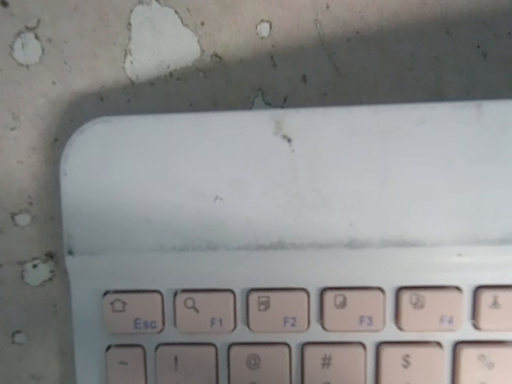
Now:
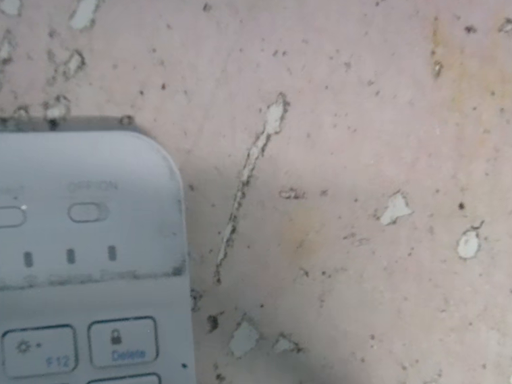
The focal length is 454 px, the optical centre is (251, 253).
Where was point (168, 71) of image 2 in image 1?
out of view
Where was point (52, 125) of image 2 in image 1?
out of view
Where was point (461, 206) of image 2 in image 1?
[4, 3]
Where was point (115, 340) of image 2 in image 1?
out of view
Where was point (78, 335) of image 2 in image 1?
out of view
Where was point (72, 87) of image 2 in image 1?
out of view
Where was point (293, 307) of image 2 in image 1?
out of view
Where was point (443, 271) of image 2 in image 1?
[1, 82]
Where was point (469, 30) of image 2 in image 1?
out of view
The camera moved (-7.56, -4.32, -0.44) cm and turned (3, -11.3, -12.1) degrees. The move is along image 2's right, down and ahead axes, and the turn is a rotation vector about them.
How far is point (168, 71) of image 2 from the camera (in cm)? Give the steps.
In image 1: out of view, so can't triangulate
Estimated depth ~ 9.7 cm
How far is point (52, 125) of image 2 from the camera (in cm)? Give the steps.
In image 1: out of view, so can't triangulate
Estimated depth ~ 9.3 cm
